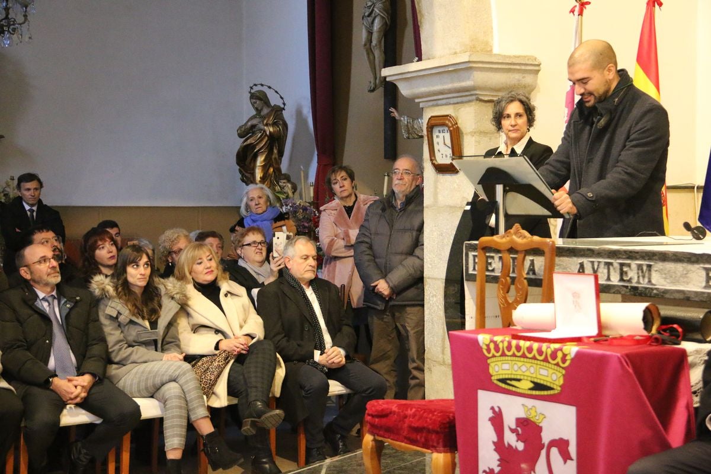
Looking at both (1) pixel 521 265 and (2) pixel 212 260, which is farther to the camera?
(2) pixel 212 260

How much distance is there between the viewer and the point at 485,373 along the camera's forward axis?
2.36 m

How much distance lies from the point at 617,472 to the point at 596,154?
1.52 metres

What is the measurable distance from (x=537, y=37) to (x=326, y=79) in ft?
13.3

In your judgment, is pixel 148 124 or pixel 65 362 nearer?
pixel 65 362

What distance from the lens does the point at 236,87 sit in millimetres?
9938

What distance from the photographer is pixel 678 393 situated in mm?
2152

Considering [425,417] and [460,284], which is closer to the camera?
[425,417]

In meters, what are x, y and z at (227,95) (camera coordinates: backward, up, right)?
(-9.88, 1.65, -1.48)

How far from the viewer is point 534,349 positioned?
223cm

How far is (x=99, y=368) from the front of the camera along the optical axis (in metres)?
3.95

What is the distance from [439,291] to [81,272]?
1.94 m

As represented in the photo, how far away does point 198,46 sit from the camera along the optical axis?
9.69 metres

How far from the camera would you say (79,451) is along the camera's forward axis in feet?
12.7

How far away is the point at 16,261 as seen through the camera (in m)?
4.05

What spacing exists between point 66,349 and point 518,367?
2480 millimetres

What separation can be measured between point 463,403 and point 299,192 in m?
6.64

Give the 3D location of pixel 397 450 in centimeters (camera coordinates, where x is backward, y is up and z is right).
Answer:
(-358, -90, 18)

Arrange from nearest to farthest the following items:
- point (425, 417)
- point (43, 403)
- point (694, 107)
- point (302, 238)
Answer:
point (425, 417) → point (43, 403) → point (302, 238) → point (694, 107)

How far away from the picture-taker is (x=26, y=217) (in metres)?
6.98

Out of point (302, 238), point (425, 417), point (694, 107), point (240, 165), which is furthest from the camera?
point (240, 165)

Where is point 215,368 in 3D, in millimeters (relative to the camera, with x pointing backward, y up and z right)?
(-4191, -647, -688)

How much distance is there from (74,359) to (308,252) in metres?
1.28
